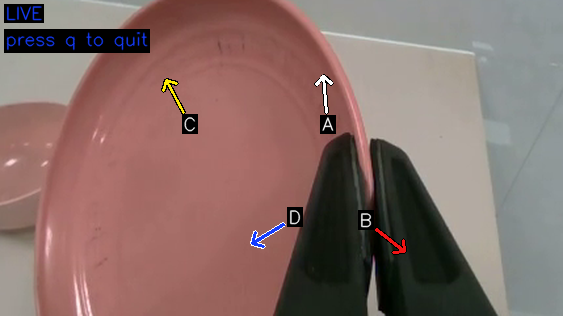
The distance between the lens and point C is 203 millimetres.
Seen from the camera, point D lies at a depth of 163 millimetres.
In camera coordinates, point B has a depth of 83 millimetres.
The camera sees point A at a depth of 140 millimetres.
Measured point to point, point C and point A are 91 millimetres apart.
